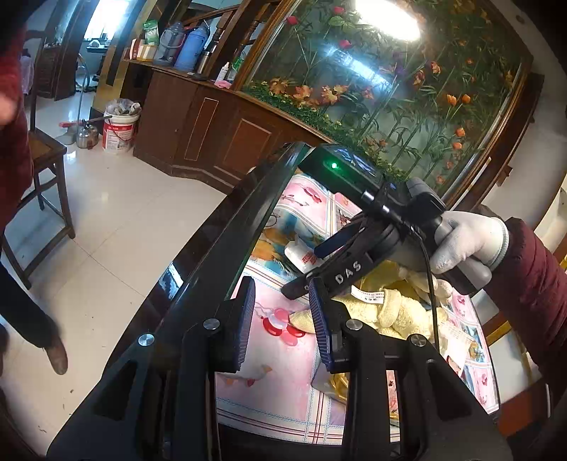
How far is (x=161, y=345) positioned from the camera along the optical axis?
0.066 meters

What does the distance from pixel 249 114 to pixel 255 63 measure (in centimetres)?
37.5

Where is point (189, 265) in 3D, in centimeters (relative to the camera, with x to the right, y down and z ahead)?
(-8.6, 3.1, 19.3)

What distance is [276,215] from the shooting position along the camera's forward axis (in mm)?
314

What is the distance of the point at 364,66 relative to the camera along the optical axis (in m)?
1.015

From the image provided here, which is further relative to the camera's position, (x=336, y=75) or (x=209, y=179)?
(x=209, y=179)

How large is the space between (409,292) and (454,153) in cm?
172.0

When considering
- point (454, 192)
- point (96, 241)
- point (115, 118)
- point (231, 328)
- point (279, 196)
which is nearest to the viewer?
point (231, 328)

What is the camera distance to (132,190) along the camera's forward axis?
3.763 ft

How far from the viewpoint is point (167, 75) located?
1.014m

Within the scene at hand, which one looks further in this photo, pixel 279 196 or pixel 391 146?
pixel 391 146

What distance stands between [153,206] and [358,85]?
4.870ft

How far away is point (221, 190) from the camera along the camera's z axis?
1.580 m

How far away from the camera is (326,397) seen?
0.147 meters

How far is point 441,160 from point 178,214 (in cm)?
189.2

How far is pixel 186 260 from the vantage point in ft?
0.648

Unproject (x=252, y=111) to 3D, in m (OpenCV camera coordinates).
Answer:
(-0.184, -0.786, 1.260)
